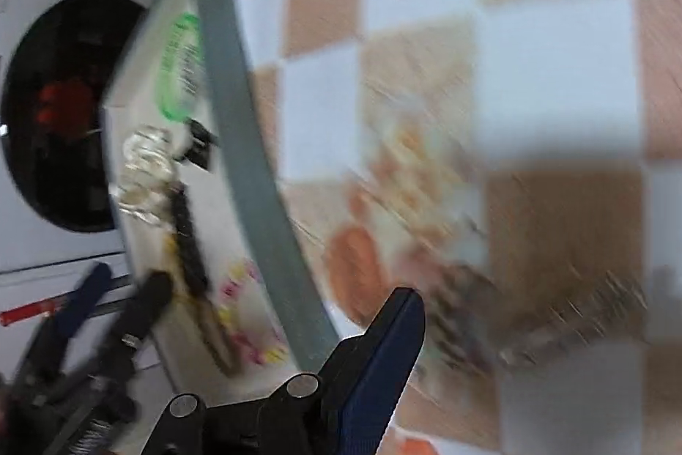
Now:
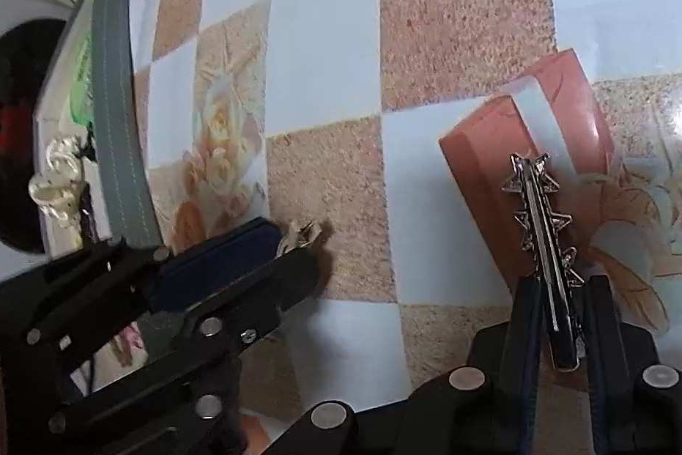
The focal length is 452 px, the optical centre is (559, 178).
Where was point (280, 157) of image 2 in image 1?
[507, 196]
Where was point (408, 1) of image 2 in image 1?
[669, 55]
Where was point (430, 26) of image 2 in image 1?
out of view
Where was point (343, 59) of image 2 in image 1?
[593, 103]
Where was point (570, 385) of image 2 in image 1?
out of view
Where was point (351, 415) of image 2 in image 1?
on the gripper
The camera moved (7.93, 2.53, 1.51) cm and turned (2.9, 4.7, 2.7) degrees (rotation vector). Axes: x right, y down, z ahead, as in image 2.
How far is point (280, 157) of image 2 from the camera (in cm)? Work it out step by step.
Same point in image 1: (507, 196)
Lens distortion: too large to triangulate
Estimated depth ≈ 16.0 cm
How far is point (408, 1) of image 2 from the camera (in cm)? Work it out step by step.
Same point in image 1: (669, 55)
Lens distortion: too large to triangulate
Estimated depth ≈ 14.6 cm
